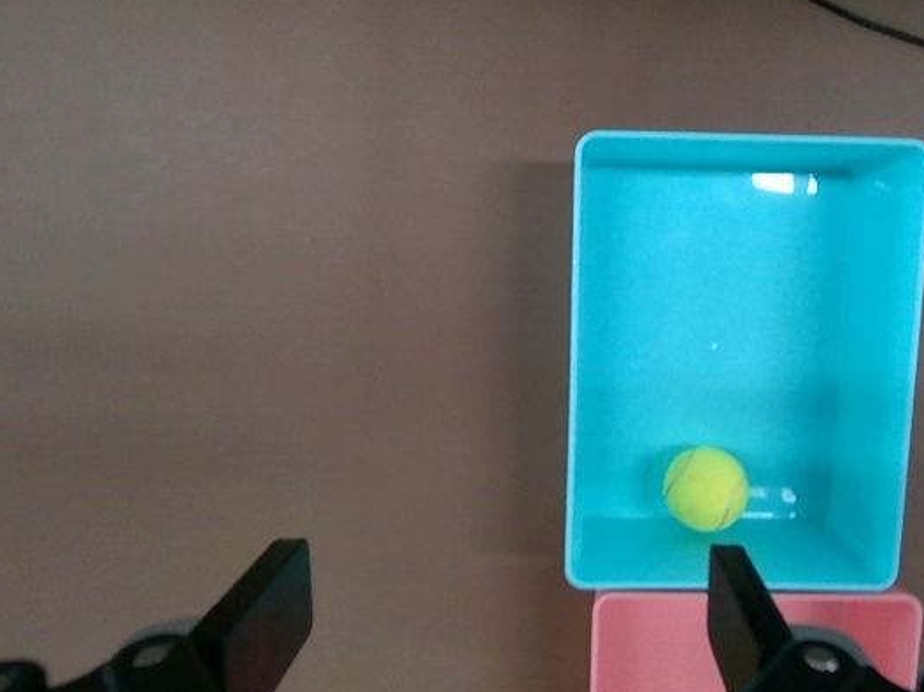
If this photo were flipped top-to-bottom, on which side would the tennis ball appear, right or left? right
Would rotating the camera to the left push the tennis ball further from the centre of view? yes
